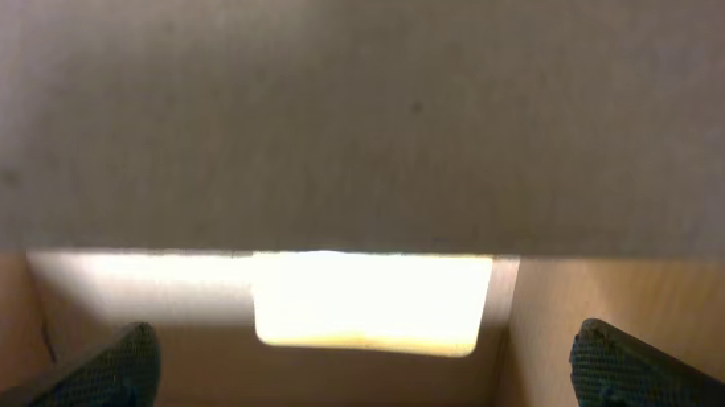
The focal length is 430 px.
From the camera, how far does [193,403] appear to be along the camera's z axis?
18.4 cm

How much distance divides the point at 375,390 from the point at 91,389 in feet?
0.43

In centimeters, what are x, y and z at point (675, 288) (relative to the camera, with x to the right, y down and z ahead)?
(6.2, 1.7, 8.5)

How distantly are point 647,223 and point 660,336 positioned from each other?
2.43 inches

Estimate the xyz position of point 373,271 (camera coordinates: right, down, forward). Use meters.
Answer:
(0.004, 0.024, 0.154)

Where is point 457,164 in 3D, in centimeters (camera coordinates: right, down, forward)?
(0.9, -0.4, 4.2)

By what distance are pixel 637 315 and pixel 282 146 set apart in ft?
0.31

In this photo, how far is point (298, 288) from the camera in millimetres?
158

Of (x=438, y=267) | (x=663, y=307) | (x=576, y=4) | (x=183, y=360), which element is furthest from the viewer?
(x=183, y=360)

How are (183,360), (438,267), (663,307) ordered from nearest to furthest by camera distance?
1. (663,307)
2. (438,267)
3. (183,360)

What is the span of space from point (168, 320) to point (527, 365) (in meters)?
0.14

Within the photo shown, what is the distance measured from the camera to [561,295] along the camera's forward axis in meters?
0.13

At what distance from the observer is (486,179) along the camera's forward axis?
1.67 inches

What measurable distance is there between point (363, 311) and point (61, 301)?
11.5 centimetres

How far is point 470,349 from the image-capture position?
6.76 inches

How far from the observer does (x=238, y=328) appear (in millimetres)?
169

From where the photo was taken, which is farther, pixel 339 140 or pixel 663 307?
pixel 663 307

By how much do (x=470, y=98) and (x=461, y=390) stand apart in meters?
0.17

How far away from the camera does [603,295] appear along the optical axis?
10.8cm

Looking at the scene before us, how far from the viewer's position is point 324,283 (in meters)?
0.16

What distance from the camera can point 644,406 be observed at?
70mm

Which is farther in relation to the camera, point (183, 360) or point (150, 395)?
point (183, 360)
